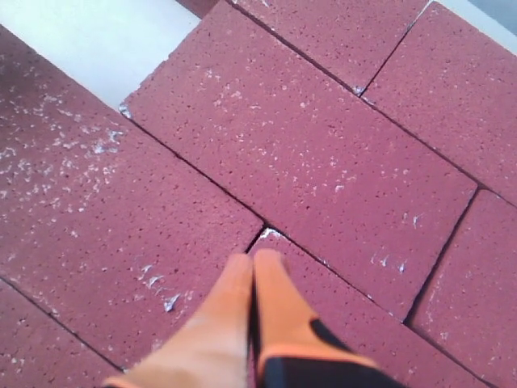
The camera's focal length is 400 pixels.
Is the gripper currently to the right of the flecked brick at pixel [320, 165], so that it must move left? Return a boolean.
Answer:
false
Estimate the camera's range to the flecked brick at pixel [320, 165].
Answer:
0.280 m
